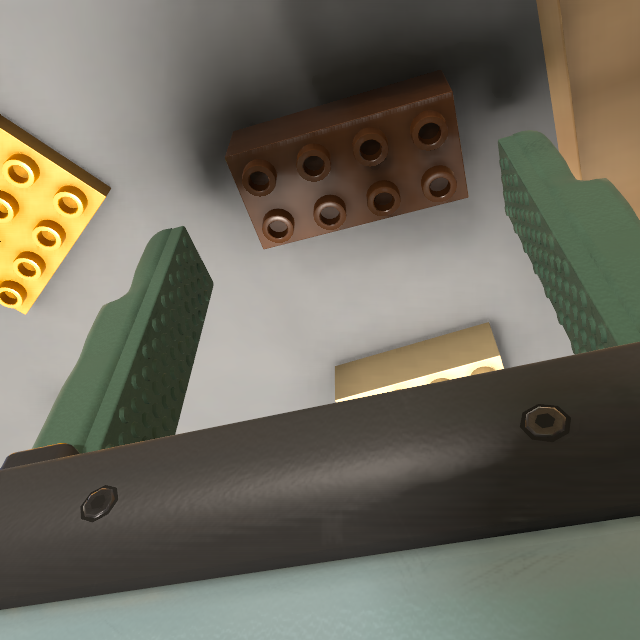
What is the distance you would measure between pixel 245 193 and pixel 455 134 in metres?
0.061

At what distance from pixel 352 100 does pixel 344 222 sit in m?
0.035

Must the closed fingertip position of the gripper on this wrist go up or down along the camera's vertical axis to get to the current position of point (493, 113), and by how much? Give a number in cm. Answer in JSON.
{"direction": "up", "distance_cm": 3.5}

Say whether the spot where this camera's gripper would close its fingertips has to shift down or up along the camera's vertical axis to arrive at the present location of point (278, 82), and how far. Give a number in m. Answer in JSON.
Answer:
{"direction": "up", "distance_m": 0.042}

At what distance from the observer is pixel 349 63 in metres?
0.164

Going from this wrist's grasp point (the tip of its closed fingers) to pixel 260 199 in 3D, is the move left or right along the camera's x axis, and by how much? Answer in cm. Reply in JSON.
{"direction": "left", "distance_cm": 2.3}

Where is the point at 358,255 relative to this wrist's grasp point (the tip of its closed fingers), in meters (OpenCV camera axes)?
(0.008, 0.004, 0.054)

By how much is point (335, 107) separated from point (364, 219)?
1.29 inches

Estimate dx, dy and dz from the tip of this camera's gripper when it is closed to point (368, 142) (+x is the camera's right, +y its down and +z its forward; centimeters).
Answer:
(0.7, -2.2, 0.8)

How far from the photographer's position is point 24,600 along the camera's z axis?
6.1 centimetres

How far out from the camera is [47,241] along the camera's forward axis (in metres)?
0.193

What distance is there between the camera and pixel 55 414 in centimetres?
10.5

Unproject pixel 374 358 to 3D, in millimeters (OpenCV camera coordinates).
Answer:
(22, 15, 233)

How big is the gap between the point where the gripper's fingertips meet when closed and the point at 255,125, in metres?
0.047

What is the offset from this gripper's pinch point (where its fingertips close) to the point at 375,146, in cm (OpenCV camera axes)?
(0.9, -2.1, 0.9)

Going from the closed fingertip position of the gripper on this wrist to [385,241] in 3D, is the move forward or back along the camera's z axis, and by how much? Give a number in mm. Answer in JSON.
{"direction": "forward", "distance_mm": 50}

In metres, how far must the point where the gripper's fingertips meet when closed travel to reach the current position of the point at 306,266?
0.059

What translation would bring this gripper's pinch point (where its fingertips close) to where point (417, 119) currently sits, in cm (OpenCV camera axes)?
(2.0, -2.6, 0.2)

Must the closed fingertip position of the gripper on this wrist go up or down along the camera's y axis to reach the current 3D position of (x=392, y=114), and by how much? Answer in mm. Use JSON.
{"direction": "up", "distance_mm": 28}

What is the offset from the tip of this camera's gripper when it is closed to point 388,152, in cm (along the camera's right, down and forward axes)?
(1.3, -2.0, 1.0)
